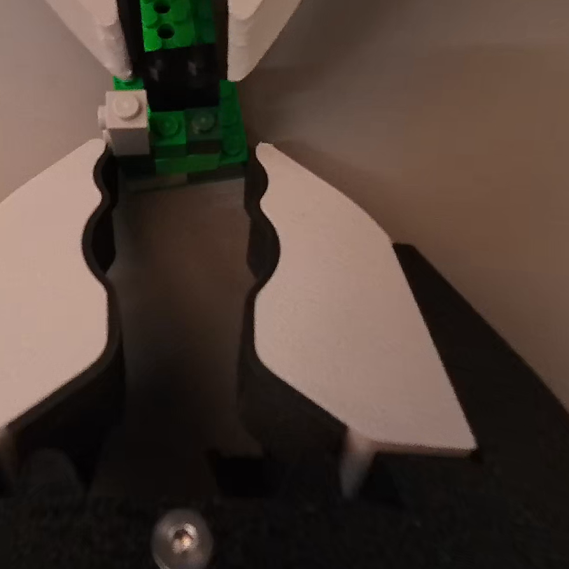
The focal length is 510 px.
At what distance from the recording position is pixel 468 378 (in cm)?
8.0

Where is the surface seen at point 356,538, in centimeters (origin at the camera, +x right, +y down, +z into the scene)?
(0.6, 2.3, 5.8)

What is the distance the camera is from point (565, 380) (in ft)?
0.51

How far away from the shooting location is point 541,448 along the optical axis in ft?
0.24

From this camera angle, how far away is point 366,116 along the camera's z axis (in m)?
0.15

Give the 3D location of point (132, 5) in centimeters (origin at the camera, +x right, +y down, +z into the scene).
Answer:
(-2.7, -5.1, 8.3)

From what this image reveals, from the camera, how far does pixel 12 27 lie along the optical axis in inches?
5.30

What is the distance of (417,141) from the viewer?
0.505 feet

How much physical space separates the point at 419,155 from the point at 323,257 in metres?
0.07

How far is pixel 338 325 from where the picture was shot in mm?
83

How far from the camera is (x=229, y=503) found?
0.06 meters

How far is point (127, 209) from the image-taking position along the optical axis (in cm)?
13.7

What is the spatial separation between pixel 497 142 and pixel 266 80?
0.07 metres

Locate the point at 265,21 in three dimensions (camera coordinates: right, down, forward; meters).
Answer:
(-0.003, -0.048, 0.088)
